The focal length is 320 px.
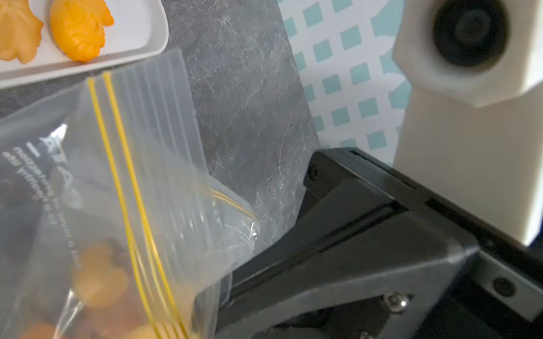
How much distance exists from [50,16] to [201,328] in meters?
0.19

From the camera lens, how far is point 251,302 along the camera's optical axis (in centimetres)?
9.9

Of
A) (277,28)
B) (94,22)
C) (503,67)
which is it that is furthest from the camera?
(277,28)

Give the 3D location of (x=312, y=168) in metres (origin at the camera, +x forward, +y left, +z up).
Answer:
(0.148, -0.016, 0.000)

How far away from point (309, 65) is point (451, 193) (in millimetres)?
561

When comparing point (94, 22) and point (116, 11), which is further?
point (116, 11)

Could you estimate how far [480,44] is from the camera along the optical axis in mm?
90

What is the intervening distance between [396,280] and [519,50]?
0.06m

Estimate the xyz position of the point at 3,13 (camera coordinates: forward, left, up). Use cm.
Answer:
(14.7, 13.8, 7.7)

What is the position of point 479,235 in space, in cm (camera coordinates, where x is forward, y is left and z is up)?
(11.0, -6.0, -1.9)

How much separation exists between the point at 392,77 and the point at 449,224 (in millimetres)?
553

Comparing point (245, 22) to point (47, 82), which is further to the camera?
point (245, 22)

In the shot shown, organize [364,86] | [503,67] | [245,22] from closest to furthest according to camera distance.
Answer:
1. [503,67]
2. [245,22]
3. [364,86]

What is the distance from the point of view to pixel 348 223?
11.0 centimetres

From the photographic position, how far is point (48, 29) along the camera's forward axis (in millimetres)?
178

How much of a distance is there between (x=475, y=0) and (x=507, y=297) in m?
0.08

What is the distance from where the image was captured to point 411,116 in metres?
0.12

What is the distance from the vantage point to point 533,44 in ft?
0.28

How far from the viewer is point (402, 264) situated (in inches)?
3.81

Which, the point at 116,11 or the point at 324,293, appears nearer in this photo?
the point at 324,293

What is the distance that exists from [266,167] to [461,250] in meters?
0.33

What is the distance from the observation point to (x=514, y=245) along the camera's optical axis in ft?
0.35

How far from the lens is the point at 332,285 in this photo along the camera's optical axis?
9.7 cm
